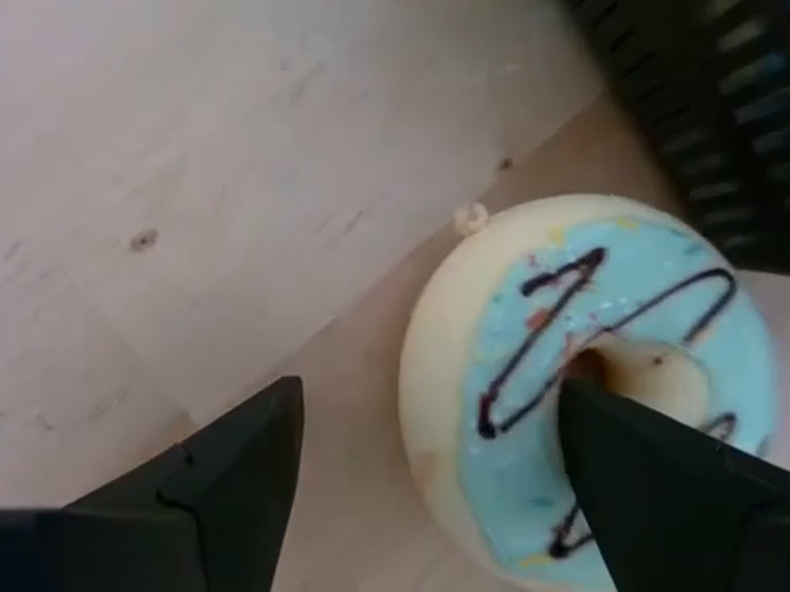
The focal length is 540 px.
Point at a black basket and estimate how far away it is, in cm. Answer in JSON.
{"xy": [766, 112], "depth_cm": 11.0}
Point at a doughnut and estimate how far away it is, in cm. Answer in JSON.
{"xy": [588, 288], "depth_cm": 10.4}
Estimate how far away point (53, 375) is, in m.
0.105
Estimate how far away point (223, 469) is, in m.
0.068
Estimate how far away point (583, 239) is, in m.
0.104
